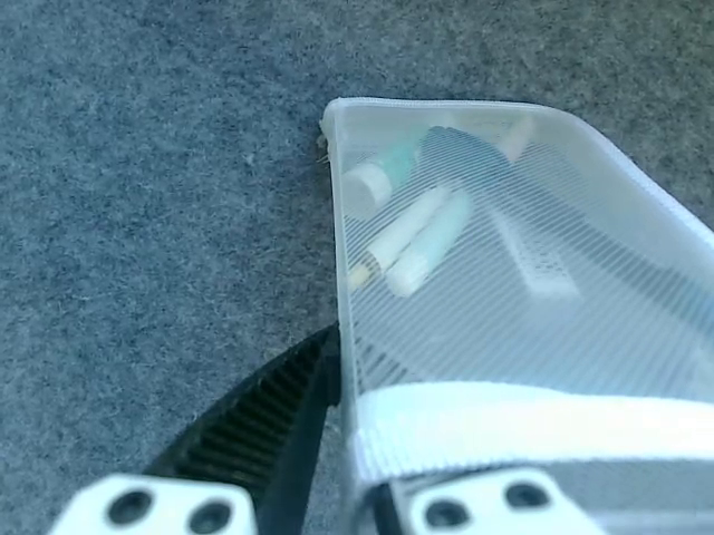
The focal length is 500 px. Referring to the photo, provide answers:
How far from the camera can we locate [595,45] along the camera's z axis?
262 millimetres

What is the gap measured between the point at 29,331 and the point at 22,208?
2.43 inches

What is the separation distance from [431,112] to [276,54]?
0.086m

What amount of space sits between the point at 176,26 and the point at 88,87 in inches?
2.18

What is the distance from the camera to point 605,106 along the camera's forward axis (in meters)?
0.260

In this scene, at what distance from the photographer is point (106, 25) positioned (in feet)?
0.864

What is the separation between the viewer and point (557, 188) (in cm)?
24.7

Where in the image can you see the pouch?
(502, 290)

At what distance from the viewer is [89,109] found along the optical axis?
0.851 feet

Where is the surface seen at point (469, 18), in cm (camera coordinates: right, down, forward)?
(5.9, -13.0, 26.4)

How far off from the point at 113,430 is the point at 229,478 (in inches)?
7.71

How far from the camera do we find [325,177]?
25.7 centimetres

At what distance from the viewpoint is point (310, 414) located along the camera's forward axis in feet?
0.354

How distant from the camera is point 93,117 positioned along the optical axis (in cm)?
25.9

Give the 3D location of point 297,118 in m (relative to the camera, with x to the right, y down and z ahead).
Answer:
(-0.030, -0.077, 0.260)
